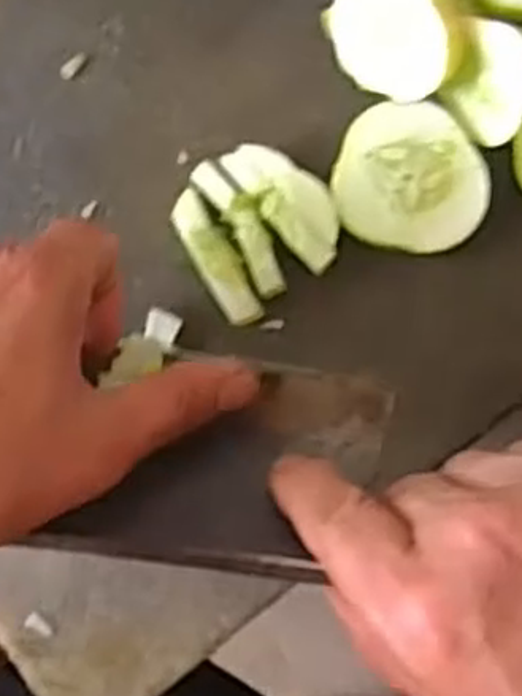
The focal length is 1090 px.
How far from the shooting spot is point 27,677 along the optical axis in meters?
0.416

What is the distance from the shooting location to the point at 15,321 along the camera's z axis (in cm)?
30.5

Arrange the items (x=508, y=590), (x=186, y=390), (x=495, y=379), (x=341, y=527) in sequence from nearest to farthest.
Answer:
(x=508, y=590)
(x=341, y=527)
(x=186, y=390)
(x=495, y=379)

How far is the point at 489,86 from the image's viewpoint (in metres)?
0.376

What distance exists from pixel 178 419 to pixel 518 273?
137 mm

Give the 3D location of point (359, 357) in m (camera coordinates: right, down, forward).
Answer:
(0.036, 0.003, 0.396)

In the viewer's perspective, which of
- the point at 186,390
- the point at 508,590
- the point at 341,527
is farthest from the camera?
the point at 186,390

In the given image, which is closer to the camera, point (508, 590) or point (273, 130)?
point (508, 590)

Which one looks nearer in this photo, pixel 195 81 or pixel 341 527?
pixel 341 527

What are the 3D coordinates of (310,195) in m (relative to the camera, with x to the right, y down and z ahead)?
(0.018, -0.055, 0.392)

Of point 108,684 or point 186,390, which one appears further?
point 108,684

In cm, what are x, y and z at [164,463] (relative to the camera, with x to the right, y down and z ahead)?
(-3.0, 3.6, 34.7)

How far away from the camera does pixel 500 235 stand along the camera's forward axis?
39.0 centimetres

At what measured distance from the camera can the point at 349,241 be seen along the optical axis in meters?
0.400

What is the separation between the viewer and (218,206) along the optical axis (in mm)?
398

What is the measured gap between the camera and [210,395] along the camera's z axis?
34.4 centimetres

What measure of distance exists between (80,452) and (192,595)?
11.8 cm

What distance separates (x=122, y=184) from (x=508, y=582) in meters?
0.232

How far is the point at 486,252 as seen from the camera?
391 mm

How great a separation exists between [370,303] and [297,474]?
10.3cm

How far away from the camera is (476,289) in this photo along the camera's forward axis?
39.2cm

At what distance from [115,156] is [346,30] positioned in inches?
3.98

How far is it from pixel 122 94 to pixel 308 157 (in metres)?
0.078
